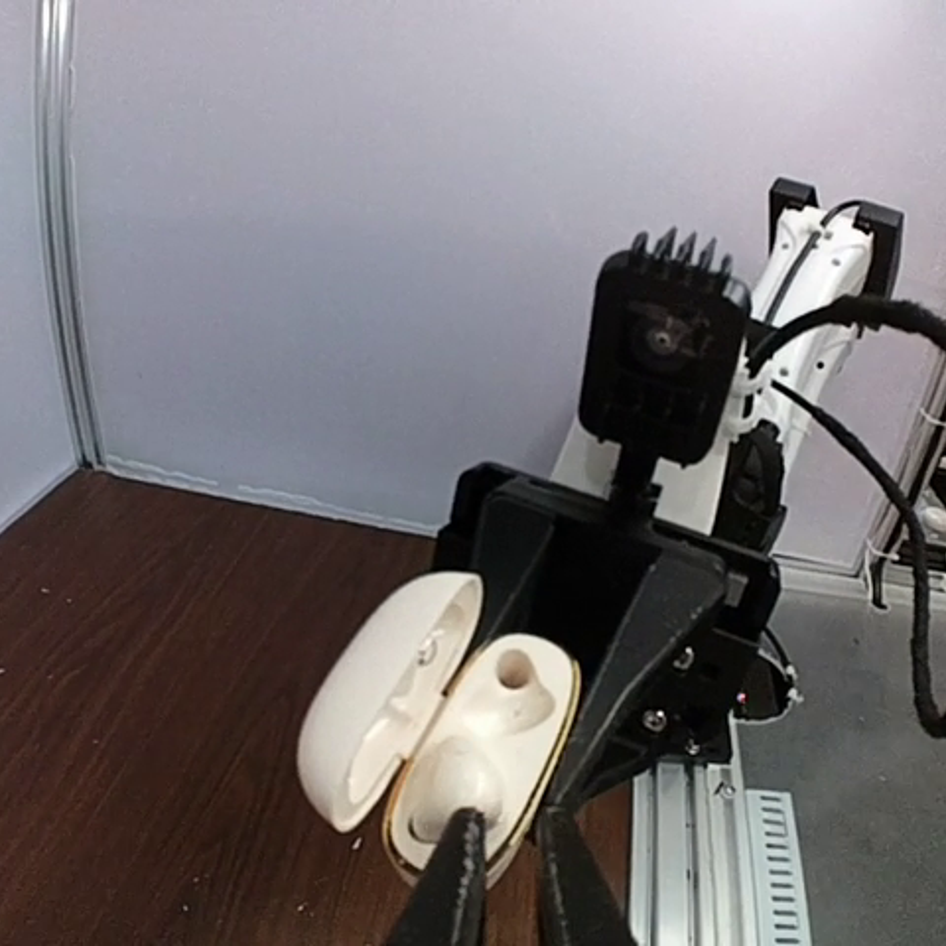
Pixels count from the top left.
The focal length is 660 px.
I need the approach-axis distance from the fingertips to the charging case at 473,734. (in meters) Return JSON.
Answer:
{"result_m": 0.021}
